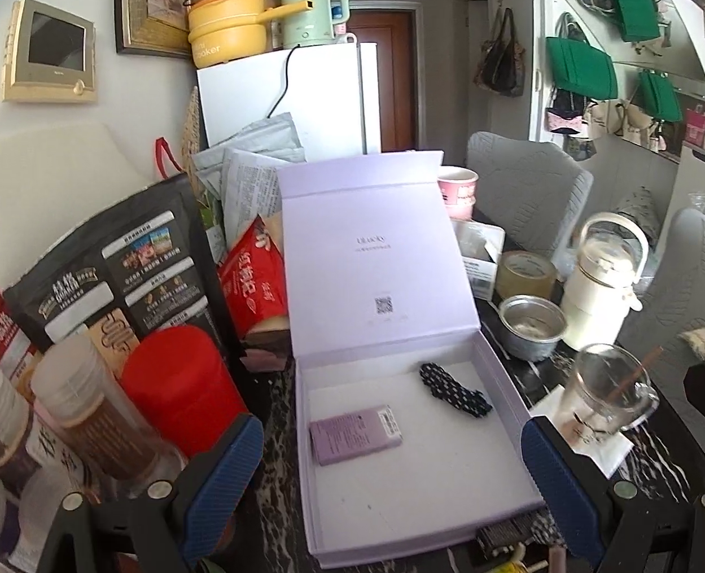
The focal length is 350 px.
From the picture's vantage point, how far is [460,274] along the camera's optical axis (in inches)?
16.49

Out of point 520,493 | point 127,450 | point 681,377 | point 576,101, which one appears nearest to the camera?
point 127,450

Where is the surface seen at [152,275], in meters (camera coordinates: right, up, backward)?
(-0.209, 0.016, -0.318)

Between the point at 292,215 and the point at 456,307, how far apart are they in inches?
9.63

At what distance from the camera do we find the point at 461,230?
0.521 m

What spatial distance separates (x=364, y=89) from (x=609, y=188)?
1.863m

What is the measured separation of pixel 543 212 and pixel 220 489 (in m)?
0.745

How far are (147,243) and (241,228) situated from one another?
0.813 ft

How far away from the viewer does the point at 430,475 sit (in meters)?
0.299

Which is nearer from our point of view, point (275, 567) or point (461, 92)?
point (275, 567)

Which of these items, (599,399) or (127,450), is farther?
(599,399)

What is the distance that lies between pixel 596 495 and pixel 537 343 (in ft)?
1.175

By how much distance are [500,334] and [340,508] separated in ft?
1.044

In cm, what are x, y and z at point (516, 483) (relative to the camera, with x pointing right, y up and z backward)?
(16.0, -19.4, -27.4)

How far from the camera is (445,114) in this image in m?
3.023

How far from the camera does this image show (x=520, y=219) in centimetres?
72.2

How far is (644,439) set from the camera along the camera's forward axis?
0.274m

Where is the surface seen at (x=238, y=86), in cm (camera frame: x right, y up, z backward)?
(-32.6, 55.7, -81.0)

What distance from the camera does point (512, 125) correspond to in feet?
6.175

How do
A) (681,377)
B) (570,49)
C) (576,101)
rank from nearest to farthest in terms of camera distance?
1. (681,377)
2. (570,49)
3. (576,101)

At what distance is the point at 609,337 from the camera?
373 mm

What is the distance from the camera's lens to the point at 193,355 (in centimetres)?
27.0

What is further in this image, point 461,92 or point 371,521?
point 461,92
